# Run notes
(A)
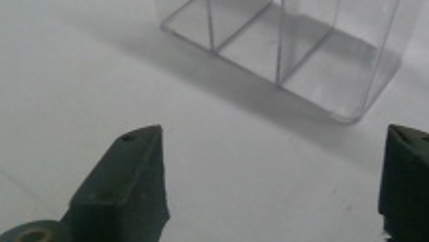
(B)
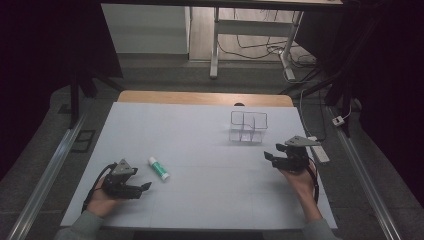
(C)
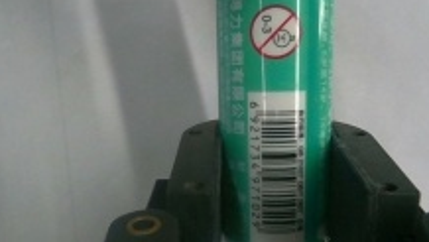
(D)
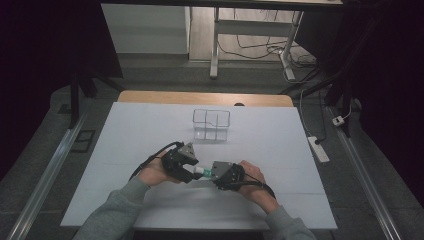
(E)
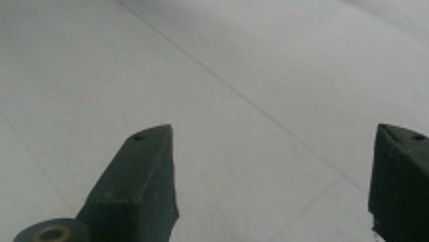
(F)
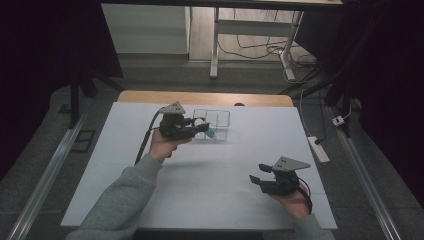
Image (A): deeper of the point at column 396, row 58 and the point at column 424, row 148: point at column 396, row 58
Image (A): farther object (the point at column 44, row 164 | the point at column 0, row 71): point at column 0, row 71
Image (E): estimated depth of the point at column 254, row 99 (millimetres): 207
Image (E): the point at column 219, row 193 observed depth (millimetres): 175
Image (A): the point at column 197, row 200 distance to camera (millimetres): 181
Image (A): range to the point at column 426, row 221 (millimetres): 82
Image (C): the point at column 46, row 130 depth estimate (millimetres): 123
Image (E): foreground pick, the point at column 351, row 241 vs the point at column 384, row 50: point at column 351, row 241
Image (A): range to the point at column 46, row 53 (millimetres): 246
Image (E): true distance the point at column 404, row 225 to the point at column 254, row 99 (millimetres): 129
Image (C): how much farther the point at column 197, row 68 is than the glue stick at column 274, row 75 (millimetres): 70
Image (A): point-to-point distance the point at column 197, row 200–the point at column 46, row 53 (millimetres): 130
